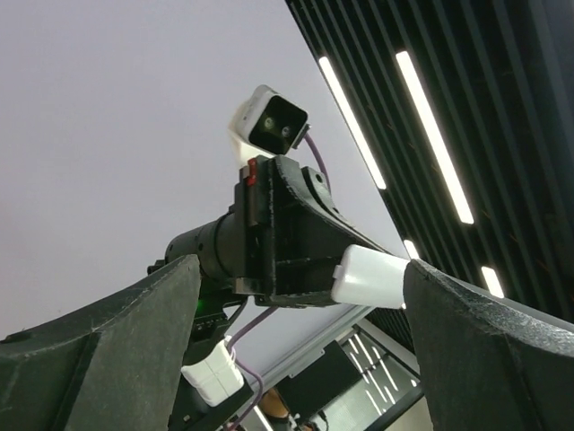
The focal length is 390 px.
Pixel (500, 52) sits 2.3 meters from the camera.
The z-distance from the camera to pixel (428, 128) is 2.9 meters.
Of the pair pixel (331, 23) and pixel (253, 19), the one farther out is pixel (331, 23).
The camera's distance to pixel (525, 277) comes out to 3.0 meters.
Between pixel (334, 162) and pixel (393, 118), the one more in the foreground is pixel (334, 162).
Pixel (393, 118) and pixel (500, 52) are 1.1 meters apart.
